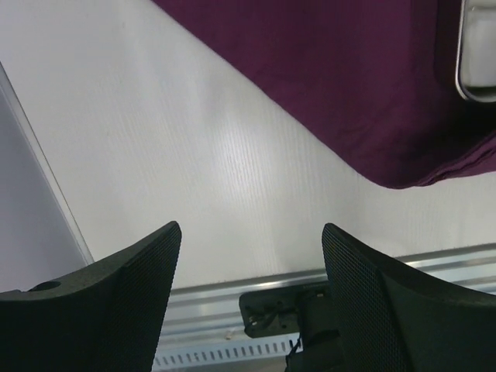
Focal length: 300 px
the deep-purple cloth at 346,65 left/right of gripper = Right.
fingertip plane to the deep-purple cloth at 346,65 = 0.177 metres.
